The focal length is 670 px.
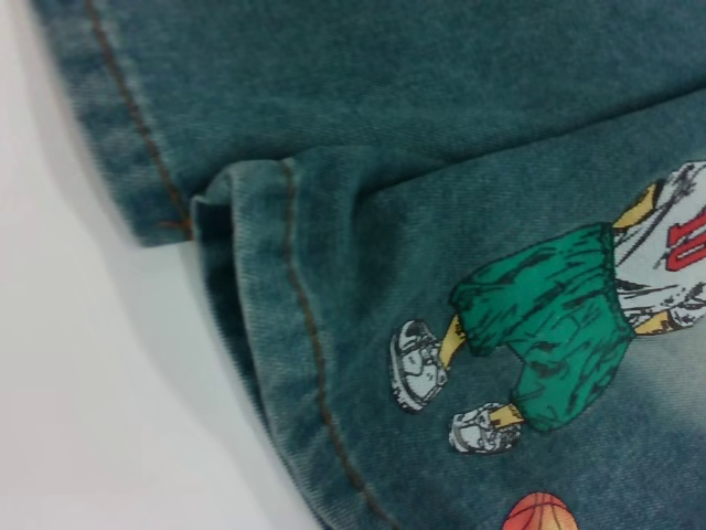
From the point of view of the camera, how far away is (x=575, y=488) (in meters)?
0.207

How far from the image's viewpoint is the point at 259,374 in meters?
0.165

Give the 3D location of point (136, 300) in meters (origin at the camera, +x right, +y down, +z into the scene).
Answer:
(-0.053, 0.008, 0.169)

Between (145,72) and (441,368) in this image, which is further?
(441,368)

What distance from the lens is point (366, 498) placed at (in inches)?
7.15

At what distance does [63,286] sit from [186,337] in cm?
3.2

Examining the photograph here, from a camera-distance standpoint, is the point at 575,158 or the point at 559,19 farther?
the point at 559,19

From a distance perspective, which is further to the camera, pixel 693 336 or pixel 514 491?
pixel 693 336

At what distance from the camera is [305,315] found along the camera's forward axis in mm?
167

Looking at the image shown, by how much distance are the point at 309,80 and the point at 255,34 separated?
19 millimetres

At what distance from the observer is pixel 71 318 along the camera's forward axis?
6.44 inches

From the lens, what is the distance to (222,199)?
0.527 ft

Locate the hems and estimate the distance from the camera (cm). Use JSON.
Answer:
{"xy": [271, 282], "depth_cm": 16.3}

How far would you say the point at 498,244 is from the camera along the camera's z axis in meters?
0.193

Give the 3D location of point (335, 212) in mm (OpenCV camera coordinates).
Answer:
(-3, -14, 170)

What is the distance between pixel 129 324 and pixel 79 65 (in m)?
0.065

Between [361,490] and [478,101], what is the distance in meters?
0.120

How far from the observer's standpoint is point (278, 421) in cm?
17.1
